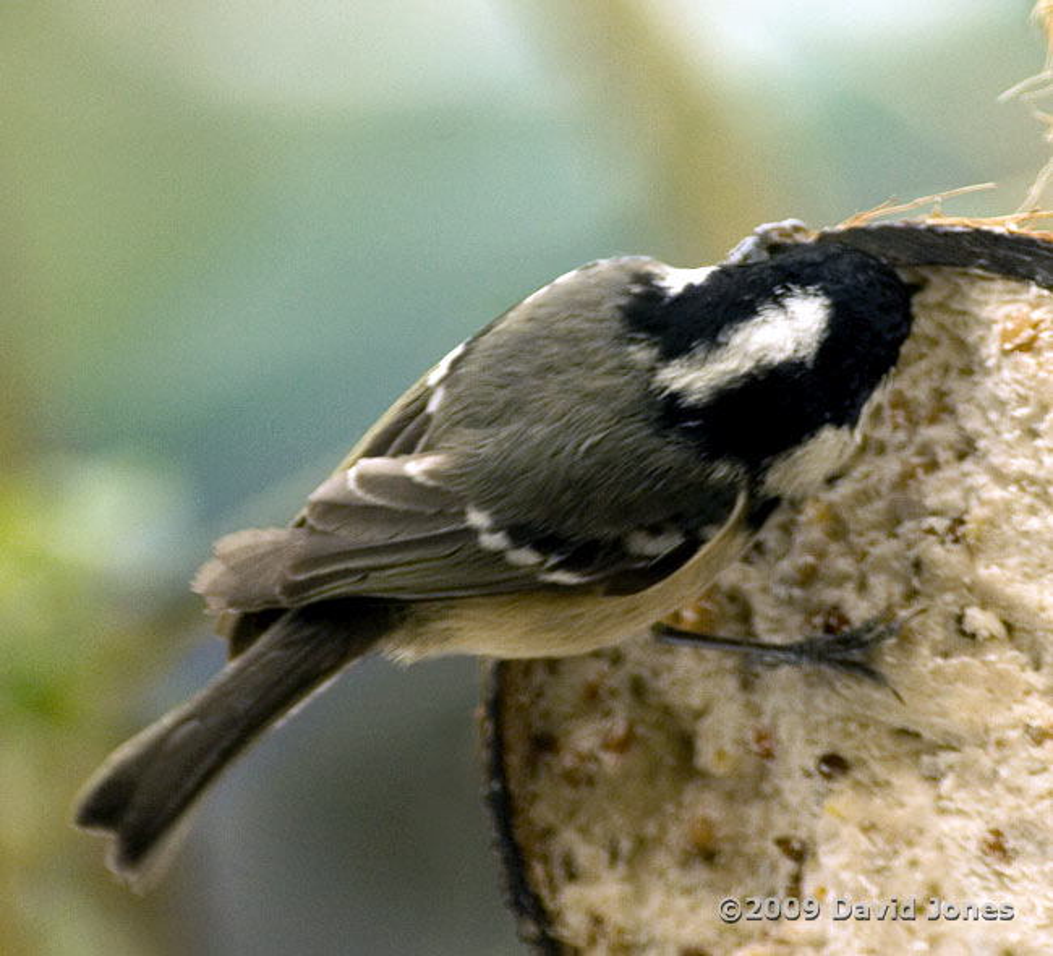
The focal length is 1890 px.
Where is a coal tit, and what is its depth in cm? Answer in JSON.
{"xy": [537, 495], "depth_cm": 18.9}
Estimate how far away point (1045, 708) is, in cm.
18.3
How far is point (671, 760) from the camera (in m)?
0.202
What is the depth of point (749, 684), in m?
0.201
